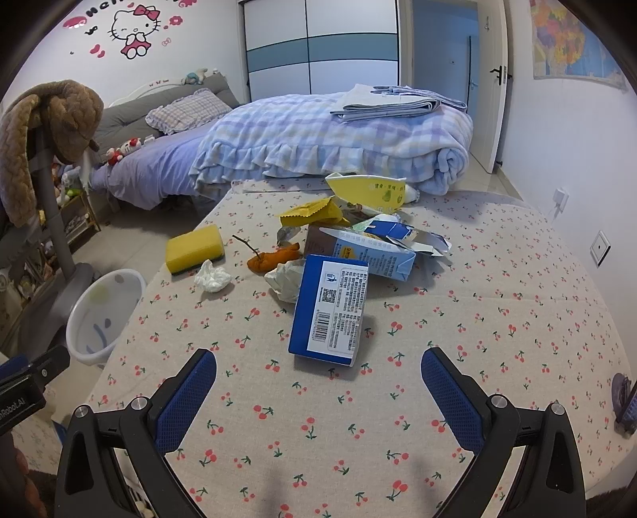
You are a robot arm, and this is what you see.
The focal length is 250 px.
The spot at (516,194) lies at roughly 123.5 centimetres from the camera.
Subtracting the depth of the spot at (176,415) from that of the spot at (206,471) gives 7.3 centimetres.
In terms of distance to the camera, between the spot at (242,75) and the spot at (147,371) the larger belongs to the spot at (242,75).
The distance between the lens and the spot at (477,259) is 31.2 centimetres.
The spot at (178,289) has a depth from the camera of 29.1 centimetres.
In the real scene, the spot at (178,289) and the spot at (147,371) are separated by 12.3 centimetres, point to point.
